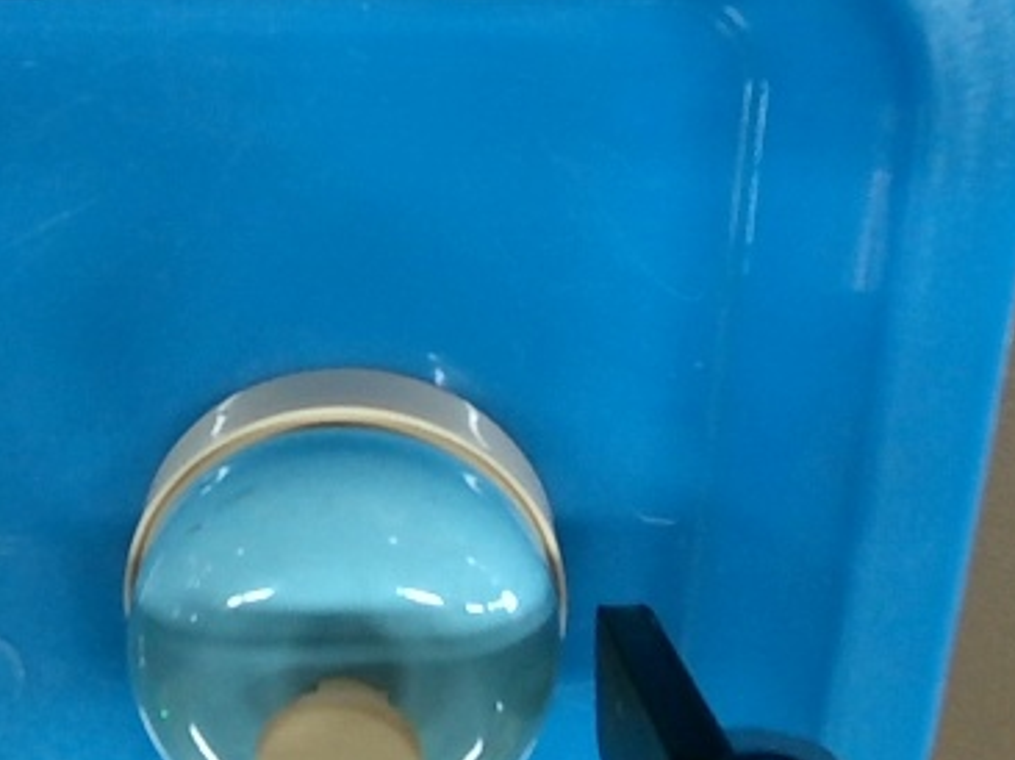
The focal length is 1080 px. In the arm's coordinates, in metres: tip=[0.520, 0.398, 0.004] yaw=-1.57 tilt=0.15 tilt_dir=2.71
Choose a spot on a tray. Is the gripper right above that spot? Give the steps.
Tray: pixel (897, 398)
Where the gripper would land: (279, 628)
Offset right in the image ≈ 0.077 m
Offset up in the image ≈ 0.049 m
Image right, in the arm's axes = (cos(yaw), sin(yaw)) = (cos(-1.57), sin(-1.57)) = (0.001, -1.000)
Image up, in the arm's axes = (-sin(yaw), cos(yaw)) = (1.000, 0.001)
Move = offset right × image right + offset up × image up = 0.077 × (0.001, -1.000) + 0.049 × (1.000, 0.001) = (0.049, -0.077) m
Goal = tip + move = (0.520, 0.398) + (0.049, -0.077) = (0.569, 0.321) m
Distance to move = √(0.049² + (-0.077)²) = 0.091 m
Lined up (within 0.02 m)? 0.091 ≥ 0.02, so no
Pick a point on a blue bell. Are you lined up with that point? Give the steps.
Blue bell: pixel (345, 617)
Where the gripper would land: (279, 628)
Offset right in the image ≈ 0.012 m
Offset up in the image ≈ 0.023 m
Image right, in the arm's axes = (cos(yaw), sin(yaw)) = (cos(-1.57), sin(-1.57)) = (0.001, -1.000)
Image up, in the arm's axes = (-sin(yaw), cos(yaw)) = (1.000, 0.001)
Move = offset right × image right + offset up × image up = 0.012 × (0.001, -1.000) + 0.023 × (1.000, 0.001) = (0.023, -0.012) m
Goal = tip + move = (0.520, 0.398) + (0.023, -0.012) = (0.543, 0.386) m
Distance to move = √(0.023² + (-0.012)²) = 0.026 m
Lined up (within 0.02 m)? 0.026 ≥ 0.02, so no
